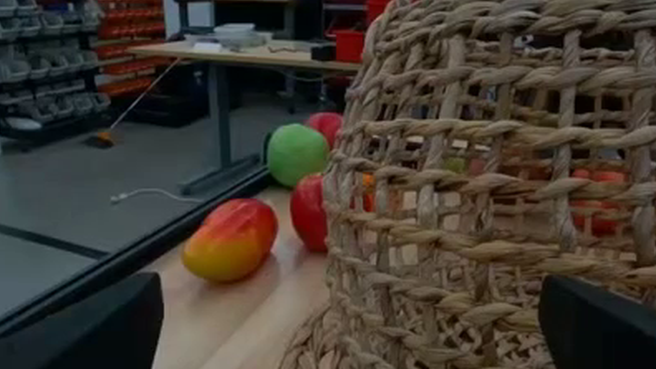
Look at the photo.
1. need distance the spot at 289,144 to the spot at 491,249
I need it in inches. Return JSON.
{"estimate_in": 19.6}
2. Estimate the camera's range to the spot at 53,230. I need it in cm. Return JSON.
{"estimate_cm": 229.9}
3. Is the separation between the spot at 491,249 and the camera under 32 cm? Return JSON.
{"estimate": true}
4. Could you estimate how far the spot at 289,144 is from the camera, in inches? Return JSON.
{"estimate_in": 25.1}
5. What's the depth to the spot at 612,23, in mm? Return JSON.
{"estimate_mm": 149}
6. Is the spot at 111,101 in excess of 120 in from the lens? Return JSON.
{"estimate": true}
